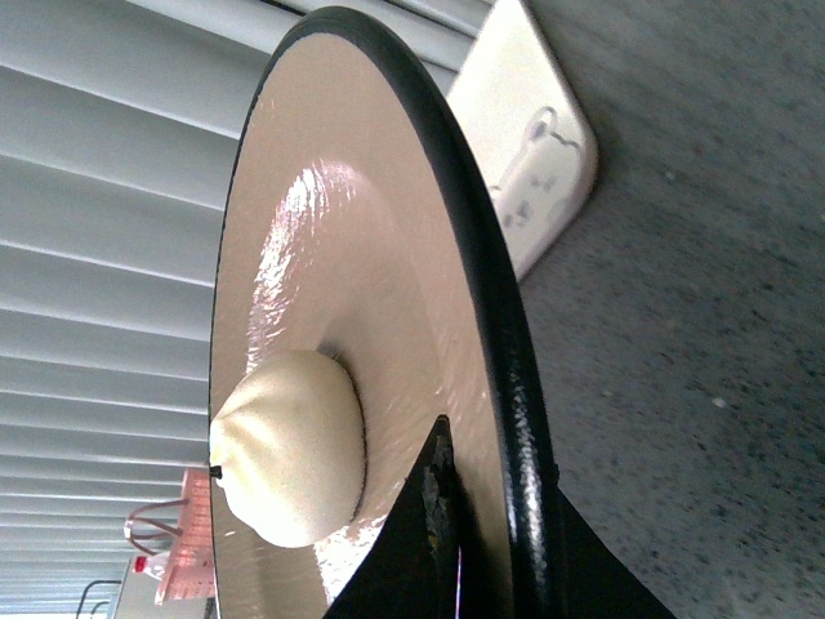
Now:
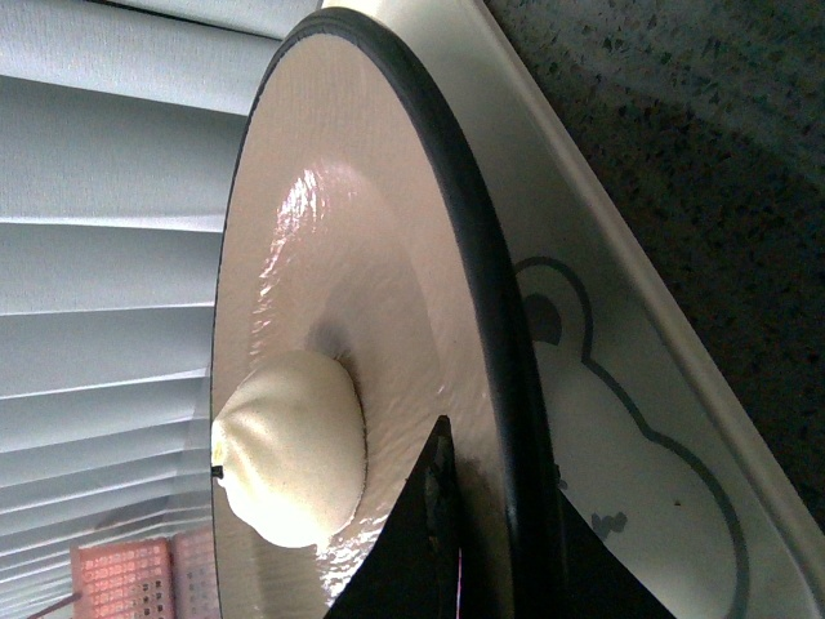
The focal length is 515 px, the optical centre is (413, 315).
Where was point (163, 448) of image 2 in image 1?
hidden
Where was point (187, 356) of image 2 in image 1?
hidden
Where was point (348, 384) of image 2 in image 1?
moved
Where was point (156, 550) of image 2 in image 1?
hidden
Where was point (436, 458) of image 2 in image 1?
on the gripper
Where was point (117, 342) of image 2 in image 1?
hidden
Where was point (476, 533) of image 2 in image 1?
on the gripper
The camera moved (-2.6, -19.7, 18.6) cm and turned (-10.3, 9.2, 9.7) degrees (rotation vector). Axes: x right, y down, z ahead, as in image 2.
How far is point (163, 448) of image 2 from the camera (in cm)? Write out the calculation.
Match in image 1: hidden, so can't triangulate
Depth by eye ≈ 81.7 cm
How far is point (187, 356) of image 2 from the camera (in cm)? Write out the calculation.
Match in image 1: hidden, so can't triangulate
Depth by eye ≈ 58.7 cm
